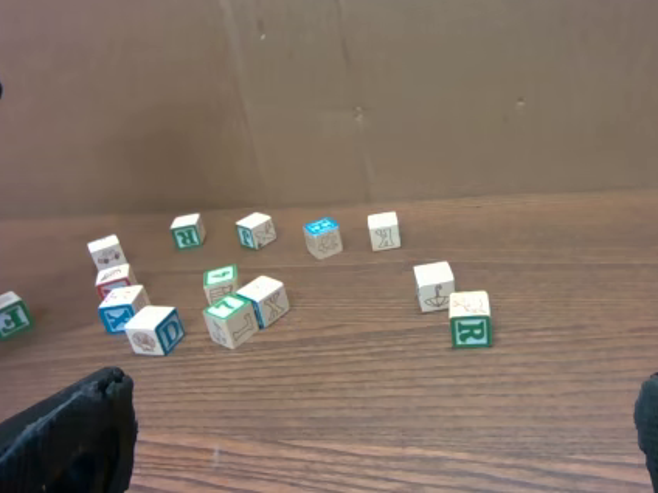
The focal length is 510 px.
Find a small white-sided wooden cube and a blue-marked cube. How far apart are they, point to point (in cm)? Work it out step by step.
Small white-sided wooden cube: pixel (435, 276), depth: about 41.9 cm
Blue-marked cube: pixel (124, 301), depth: about 45.1 cm
Difference across the image: about 27.8 cm
Depth difference = 45.1 - 41.9 = 3.2 cm
Distance = sqrt(difference across the image^2 + depth difference^2) = sqrt(27.8^2 + 3.2^2) = 28.0 cm
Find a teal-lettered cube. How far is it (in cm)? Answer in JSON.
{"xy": [3, 312], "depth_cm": 47.0}
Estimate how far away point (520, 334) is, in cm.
38.5
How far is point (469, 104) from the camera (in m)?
0.590
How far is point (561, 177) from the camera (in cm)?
60.8
